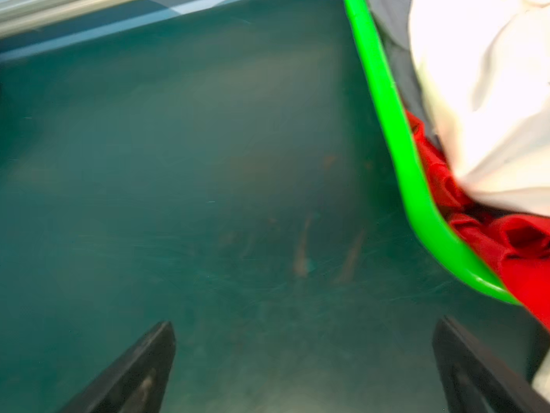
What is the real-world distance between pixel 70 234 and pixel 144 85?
207 mm

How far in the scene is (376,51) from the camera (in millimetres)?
194

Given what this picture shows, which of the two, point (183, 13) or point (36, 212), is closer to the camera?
point (36, 212)

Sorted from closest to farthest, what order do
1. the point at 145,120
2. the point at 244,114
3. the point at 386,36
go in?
the point at 386,36, the point at 244,114, the point at 145,120

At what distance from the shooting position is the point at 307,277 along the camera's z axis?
24.2 cm

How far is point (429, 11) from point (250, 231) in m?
0.25

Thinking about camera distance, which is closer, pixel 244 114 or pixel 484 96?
pixel 484 96

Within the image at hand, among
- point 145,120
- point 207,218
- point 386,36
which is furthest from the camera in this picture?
point 145,120

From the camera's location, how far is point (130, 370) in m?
0.08

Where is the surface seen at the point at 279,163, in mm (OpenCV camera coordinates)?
(6, -45, 286)

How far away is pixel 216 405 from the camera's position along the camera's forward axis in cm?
22.8

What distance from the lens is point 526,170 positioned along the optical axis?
13.8 centimetres

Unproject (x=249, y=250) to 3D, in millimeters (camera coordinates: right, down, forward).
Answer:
(-24, 40, 264)

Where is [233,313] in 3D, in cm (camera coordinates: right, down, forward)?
(-3.7, 9.0, 24.8)

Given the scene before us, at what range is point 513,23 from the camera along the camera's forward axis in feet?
0.62

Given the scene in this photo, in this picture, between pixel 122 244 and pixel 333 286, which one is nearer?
pixel 333 286

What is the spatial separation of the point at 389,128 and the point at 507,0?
18.5cm

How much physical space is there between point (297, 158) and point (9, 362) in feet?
1.13

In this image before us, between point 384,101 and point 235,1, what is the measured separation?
34.3cm

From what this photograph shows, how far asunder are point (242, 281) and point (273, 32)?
1.029 ft

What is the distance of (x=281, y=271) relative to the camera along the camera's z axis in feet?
0.82

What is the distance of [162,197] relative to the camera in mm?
309

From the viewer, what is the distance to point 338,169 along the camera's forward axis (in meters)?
0.27
